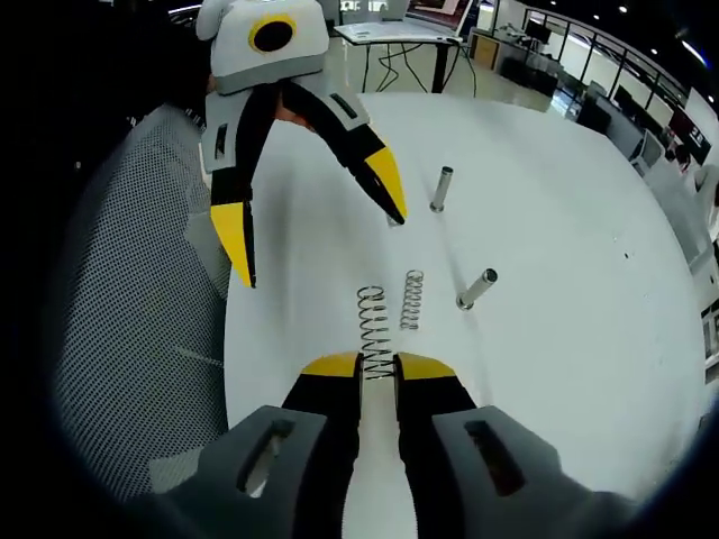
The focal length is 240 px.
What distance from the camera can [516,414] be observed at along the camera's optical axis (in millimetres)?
149

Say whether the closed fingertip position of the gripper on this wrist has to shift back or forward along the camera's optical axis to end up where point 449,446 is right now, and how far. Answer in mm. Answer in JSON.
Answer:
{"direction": "back", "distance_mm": 82}

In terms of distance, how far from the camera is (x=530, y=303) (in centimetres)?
21.0

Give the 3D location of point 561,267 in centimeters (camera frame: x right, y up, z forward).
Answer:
(24.9, -1.1, 23.5)

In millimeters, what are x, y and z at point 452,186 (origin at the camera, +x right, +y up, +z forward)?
(114, 99, 301)

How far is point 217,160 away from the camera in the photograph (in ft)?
0.352

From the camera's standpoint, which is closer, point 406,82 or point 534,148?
point 534,148

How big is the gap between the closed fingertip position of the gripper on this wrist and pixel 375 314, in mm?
81

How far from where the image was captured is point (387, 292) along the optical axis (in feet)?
0.713

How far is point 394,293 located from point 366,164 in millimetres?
126

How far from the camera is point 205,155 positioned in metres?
0.106

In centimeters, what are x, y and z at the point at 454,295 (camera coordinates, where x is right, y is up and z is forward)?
(8.2, -3.4, 21.6)

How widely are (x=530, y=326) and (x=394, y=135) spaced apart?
1.160 ft

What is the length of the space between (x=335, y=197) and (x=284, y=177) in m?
0.088

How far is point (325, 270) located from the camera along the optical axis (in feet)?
0.752

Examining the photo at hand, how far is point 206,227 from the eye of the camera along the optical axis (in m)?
0.230

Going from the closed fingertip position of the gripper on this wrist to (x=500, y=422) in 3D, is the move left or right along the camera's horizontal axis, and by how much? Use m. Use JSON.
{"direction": "right", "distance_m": 0.033}

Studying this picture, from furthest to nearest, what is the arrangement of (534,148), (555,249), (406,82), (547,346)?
(406,82)
(534,148)
(555,249)
(547,346)

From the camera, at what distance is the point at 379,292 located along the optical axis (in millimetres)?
217

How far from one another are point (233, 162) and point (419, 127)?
1.244 ft

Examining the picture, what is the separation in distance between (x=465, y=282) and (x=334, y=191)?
189 millimetres

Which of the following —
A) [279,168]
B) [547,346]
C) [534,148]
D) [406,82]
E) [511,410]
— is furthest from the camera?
[406,82]

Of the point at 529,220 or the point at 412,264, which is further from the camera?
the point at 529,220

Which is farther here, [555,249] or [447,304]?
[555,249]

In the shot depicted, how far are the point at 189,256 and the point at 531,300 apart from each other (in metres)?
0.368

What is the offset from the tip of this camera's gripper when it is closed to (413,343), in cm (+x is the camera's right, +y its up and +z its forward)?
(3.4, -0.9, 6.6)

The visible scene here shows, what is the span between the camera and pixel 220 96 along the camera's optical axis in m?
0.103
